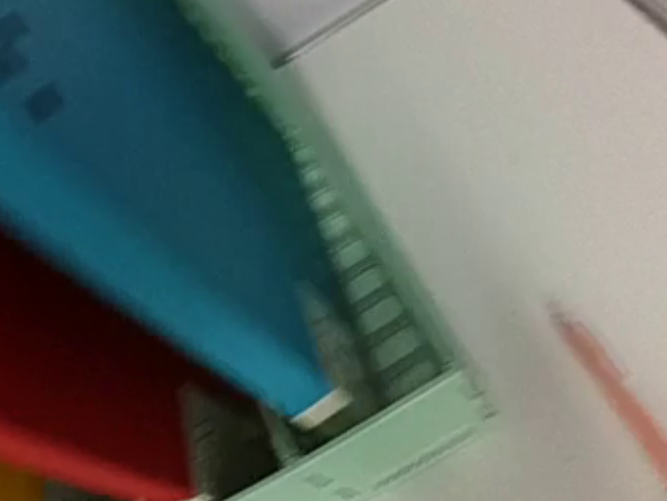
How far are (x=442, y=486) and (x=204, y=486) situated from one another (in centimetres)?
12.7

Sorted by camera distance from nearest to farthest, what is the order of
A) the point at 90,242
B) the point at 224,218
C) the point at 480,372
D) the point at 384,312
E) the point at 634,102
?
the point at 90,242
the point at 224,218
the point at 384,312
the point at 480,372
the point at 634,102

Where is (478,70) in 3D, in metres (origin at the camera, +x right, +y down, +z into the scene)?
(0.102, -0.124, 0.462)

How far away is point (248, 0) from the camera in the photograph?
52.6cm

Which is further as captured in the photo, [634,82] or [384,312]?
[634,82]

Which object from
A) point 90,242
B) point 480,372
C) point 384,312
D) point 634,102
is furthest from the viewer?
point 634,102

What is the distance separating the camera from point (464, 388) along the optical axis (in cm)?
28.6

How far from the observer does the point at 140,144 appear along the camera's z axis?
0.650 ft

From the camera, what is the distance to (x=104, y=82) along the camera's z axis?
0.193 metres

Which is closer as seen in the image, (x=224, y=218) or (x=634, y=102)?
(x=224, y=218)

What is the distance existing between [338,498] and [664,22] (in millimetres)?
371

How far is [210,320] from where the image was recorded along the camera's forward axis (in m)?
0.211

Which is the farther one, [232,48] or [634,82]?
[634,82]

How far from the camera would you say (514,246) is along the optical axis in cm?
39.1

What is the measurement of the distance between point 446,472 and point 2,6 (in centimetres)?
29.9

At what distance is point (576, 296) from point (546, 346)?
33 millimetres

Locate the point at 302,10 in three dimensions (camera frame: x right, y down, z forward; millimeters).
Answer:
(-24, -201, 554)

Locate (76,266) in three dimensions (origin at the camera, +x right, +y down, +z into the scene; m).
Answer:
(-0.066, 0.004, 0.170)

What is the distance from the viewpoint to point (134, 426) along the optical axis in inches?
10.24

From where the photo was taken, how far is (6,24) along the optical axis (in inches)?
5.84

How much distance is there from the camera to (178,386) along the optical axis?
0.303 m

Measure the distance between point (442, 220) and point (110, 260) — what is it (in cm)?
27.6

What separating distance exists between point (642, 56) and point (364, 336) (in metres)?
0.271
